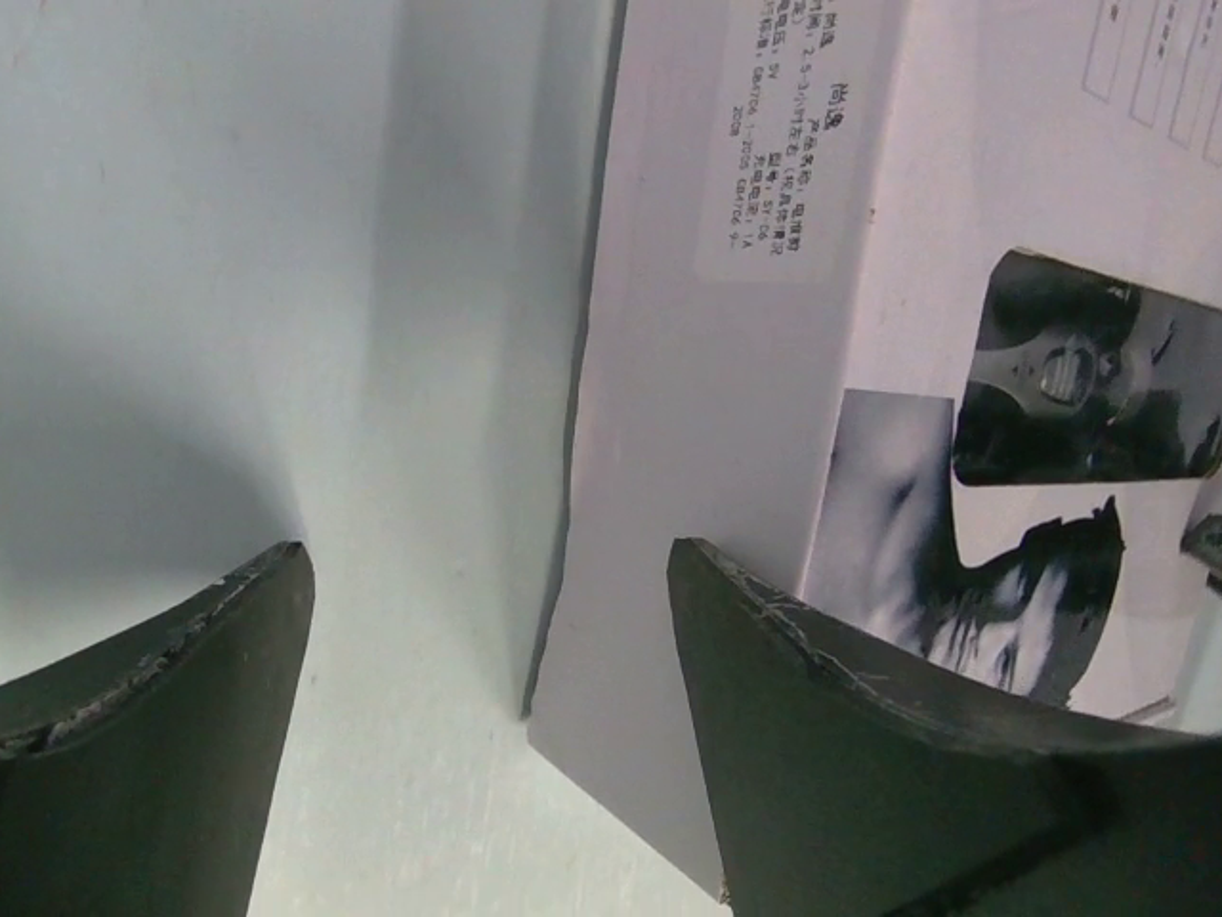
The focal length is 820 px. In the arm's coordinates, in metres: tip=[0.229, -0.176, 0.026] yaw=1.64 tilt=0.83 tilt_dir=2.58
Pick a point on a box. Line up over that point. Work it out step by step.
Box: at (944, 272)
Spot straight below the gripper: (428, 534)
Gap right in the image ≈ 0.062 m
Gap up in the image ≈ 0.052 m
Image right, in the arm's axes = (cos(yaw), sin(yaw)) = (cos(1.64), sin(1.64)) = (-0.069, 0.998)
Image up, in the arm's axes = (-sin(yaw), cos(yaw)) = (-0.998, -0.069)
Move = gap right × image right + gap up × image up = 0.062 × (-0.069, 0.998) + 0.052 × (-0.998, -0.069) = (-0.056, 0.058) m
Target = tip + move = (0.229, -0.176) + (-0.056, 0.058) = (0.173, -0.118) m
Length of the move = √((-0.056)² + 0.058²) = 0.081 m
Lined up before moving (within 0.02 m)? 0.081 ≥ 0.02, so no
